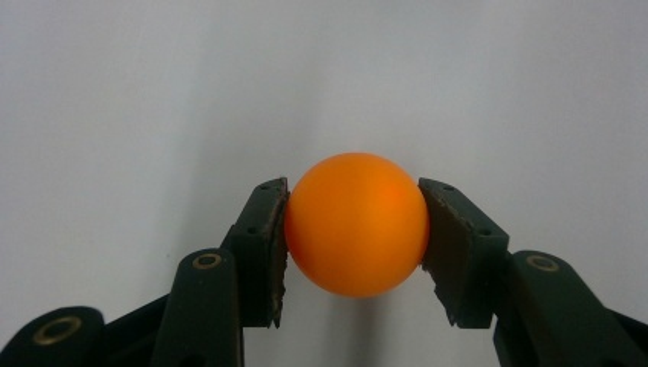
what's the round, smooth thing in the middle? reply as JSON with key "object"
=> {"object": "orange ball"}
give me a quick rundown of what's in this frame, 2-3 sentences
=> A dark two-fingered gripper reaches in from the bottom of the frame with an orange ball pinched between its fingertips. The background is a plain, pale grey-white surface with some soft shadows. Nothing else stands out in view.
Based on this photo, what's the distance between the point at [77, 23] and the ball located at [355, 225]? Roughly is fine.
=> approx. 22 cm
Estimate, in the real 3D scene, the distance from the point at [378, 298] to the point at [425, 54]. Roughly is fine.
=> approx. 12 cm
What depth does the camera see the ball located at [355, 225] at? Roughly is fine.
=> approx. 7 cm
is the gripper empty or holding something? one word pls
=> Holding
